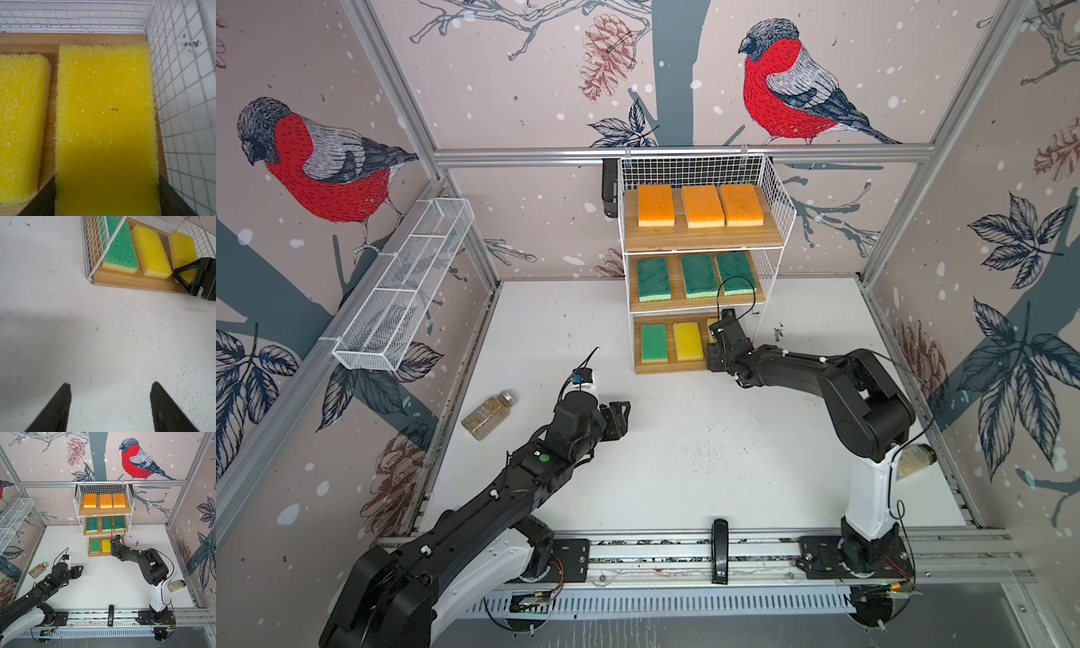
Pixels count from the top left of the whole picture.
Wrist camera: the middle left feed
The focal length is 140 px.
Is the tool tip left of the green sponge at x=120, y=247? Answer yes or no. Yes
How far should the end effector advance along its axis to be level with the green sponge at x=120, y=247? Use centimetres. 21.5 centimetres
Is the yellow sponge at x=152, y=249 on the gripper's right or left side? Right
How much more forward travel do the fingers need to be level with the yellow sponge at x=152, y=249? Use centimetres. 26.1 centimetres
